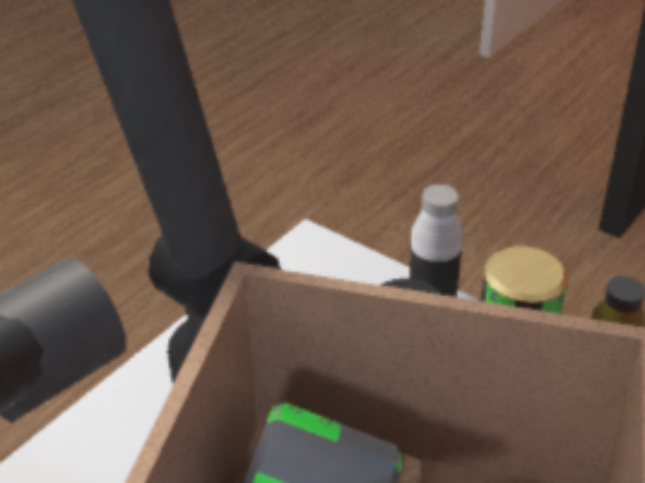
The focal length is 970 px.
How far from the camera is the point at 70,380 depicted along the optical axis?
0.63 metres

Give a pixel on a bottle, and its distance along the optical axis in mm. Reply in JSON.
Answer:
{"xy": [436, 241], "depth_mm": 835}

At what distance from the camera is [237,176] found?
8.279 feet

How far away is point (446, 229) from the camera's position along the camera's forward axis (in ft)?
2.73

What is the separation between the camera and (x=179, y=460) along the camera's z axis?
61.8 centimetres

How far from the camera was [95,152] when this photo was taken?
2617mm

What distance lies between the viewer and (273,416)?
26.15 inches

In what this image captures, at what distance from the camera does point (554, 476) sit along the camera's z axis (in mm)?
754

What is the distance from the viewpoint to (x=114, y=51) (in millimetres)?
588

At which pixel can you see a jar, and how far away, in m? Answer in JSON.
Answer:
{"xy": [323, 476], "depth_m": 0.642}
